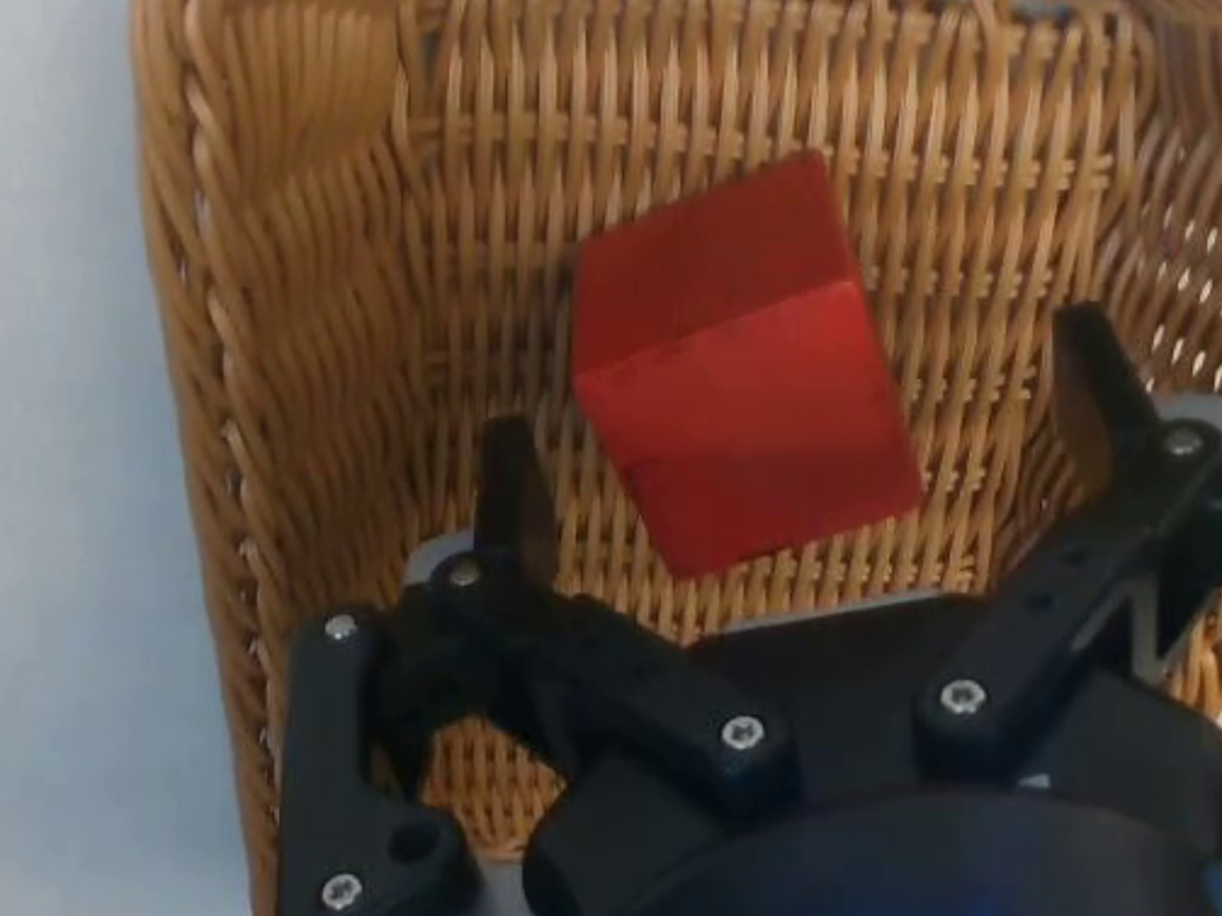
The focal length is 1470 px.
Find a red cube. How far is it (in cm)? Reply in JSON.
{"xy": [732, 377], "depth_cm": 24.3}
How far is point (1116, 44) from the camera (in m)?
0.260
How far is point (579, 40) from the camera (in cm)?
25.9
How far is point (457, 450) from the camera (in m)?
0.317
